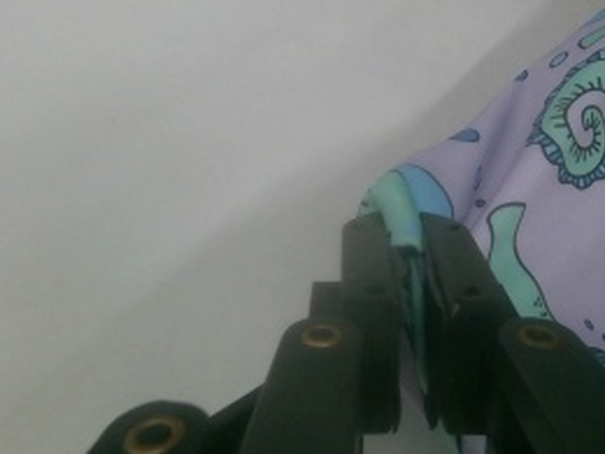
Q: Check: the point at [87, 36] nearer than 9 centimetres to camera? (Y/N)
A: N
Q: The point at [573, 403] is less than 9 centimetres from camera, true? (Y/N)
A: Y
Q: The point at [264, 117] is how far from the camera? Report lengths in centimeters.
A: 18.2 centimetres
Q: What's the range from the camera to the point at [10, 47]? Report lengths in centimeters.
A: 18.5 centimetres
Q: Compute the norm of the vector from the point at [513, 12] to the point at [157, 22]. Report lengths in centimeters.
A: 15.8 centimetres
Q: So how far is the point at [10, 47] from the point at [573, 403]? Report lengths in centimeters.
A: 20.3 centimetres
